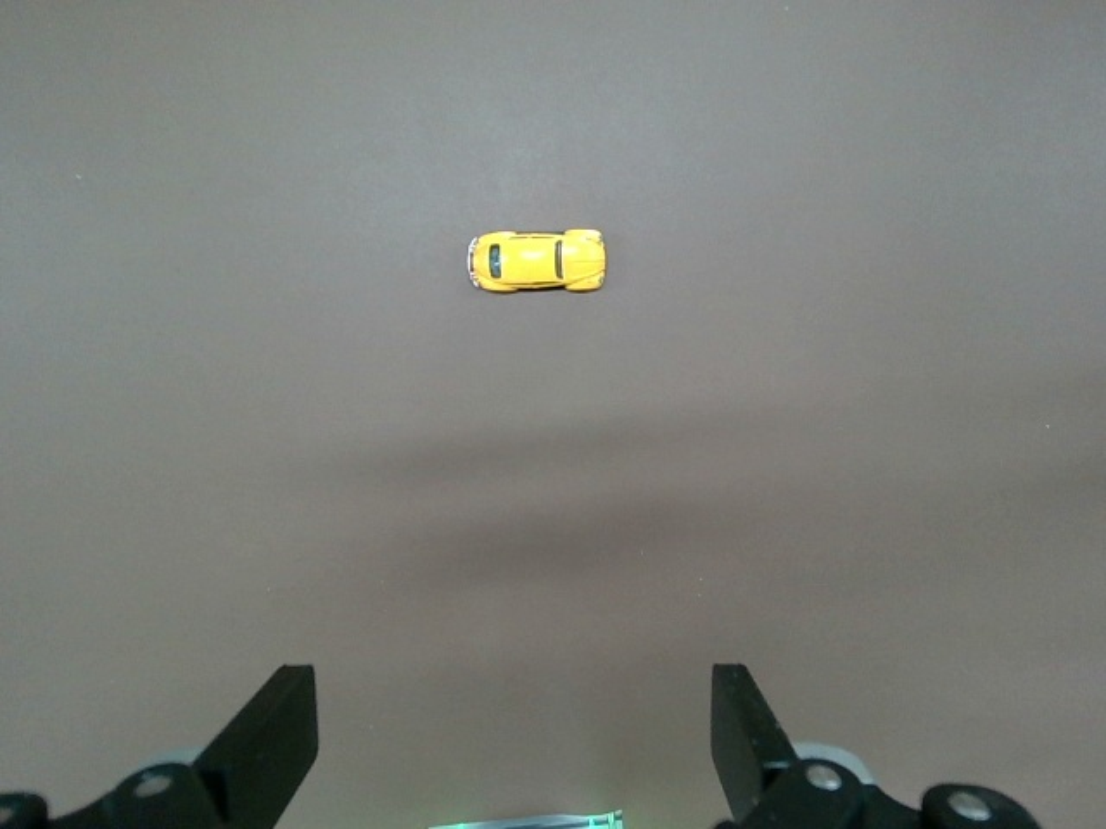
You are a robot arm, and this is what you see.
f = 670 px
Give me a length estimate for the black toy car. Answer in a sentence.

This photo doesn't show any black toy car.

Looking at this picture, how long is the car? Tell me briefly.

Approximately 4 inches.

